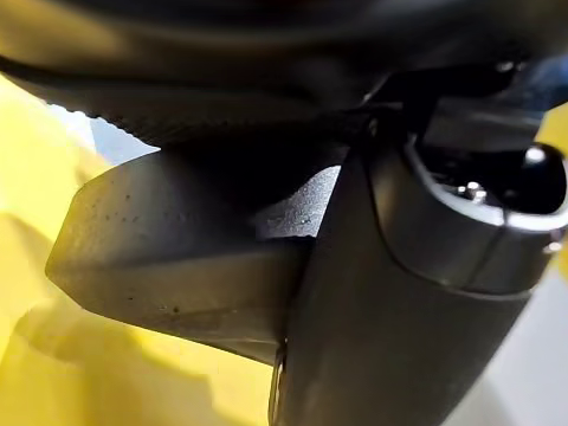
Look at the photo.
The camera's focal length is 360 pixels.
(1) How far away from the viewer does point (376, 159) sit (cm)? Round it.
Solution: 6 centimeters
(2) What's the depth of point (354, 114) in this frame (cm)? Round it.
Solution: 7 centimeters
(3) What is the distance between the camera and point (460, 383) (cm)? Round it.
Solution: 7 centimeters
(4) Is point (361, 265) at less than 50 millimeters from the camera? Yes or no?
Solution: No
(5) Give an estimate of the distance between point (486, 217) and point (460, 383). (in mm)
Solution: 35 millimeters
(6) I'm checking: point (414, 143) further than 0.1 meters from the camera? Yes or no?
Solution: No
